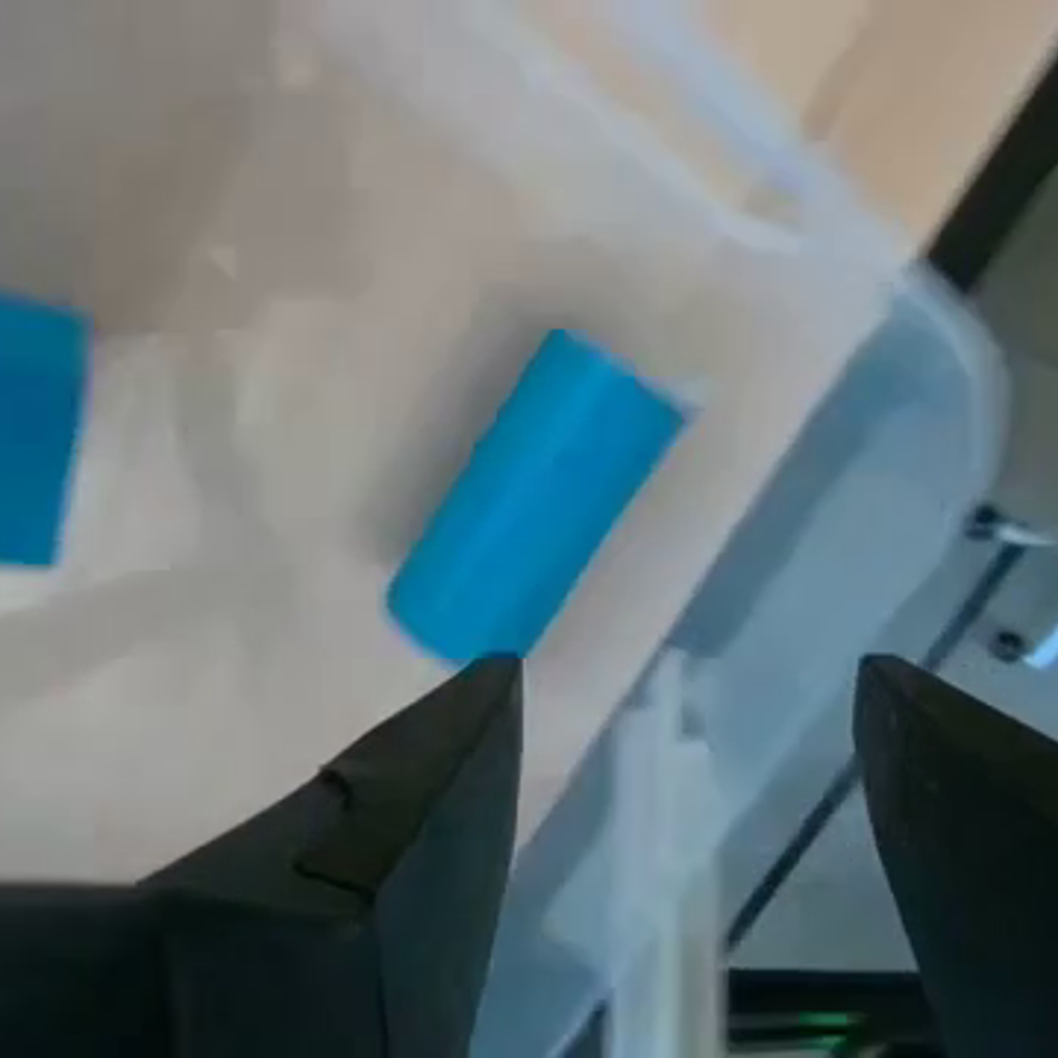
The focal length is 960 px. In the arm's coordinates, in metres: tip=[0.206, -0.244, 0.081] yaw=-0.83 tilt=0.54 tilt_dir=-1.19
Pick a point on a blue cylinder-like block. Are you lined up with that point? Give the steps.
Blue cylinder-like block: at (568, 451)
Going straight down, the gripper lands at: (411, 400)
Offset right in the image: about 0.018 m
Offset up in the image: about -0.001 m
Image right, in the arm's axes = (cos(yaw), sin(yaw)) = (cos(-0.83), sin(-0.83)) = (0.675, -0.738)
Image up, in the arm's axes = (-sin(yaw), cos(yaw)) = (0.738, 0.675)
Move = offset right * image right + offset up * image up = 0.018 * (0.675, -0.738) + (-0.001) * (0.738, 0.675) = (0.011, -0.014) m
Goal = tip + move = (0.206, -0.244) + (0.011, -0.014) = (0.217, -0.258) m
Length of the move = sqrt(0.011^2 + (-0.014)^2) = 0.018 m
Lined up (within 0.02 m)? 0.018 < 0.02, so yes
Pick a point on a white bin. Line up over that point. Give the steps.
White bin: at (333, 189)
Going straight down, the gripper lands at: (411, 400)
Offset right in the image: about -0.010 m
Offset up in the image: about 0.041 m
Image right, in the arm's axes = (cos(yaw), sin(yaw)) = (cos(-0.83), sin(-0.83)) = (0.675, -0.738)
Image up, in the arm's axes = (-sin(yaw), cos(yaw)) = (0.738, 0.675)
Move = offset right * image right + offset up * image up = -0.010 * (0.675, -0.738) + 0.041 * (0.738, 0.675) = (0.024, 0.035) m
Goal = tip + move = (0.206, -0.244) + (0.024, 0.035) = (0.230, -0.209) m
Length of the move = sqrt(0.024^2 + 0.035^2) = 0.042 m
Already lined up (within 0.02 m)? 0.042 >= 0.02, so no
